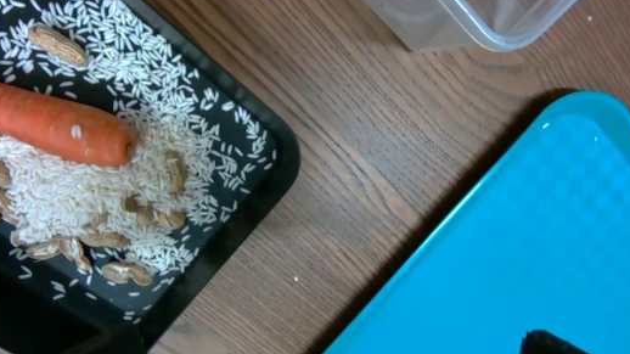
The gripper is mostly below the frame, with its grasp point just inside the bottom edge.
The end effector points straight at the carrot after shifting 144 millimeters to the left and 25 millimeters up.
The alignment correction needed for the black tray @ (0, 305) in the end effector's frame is 188 millimeters to the left and 77 millimeters down.
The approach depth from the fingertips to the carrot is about 124 millimeters.
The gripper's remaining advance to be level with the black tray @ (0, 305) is 103 millimeters.
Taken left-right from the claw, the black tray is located 188 millimeters to the left.
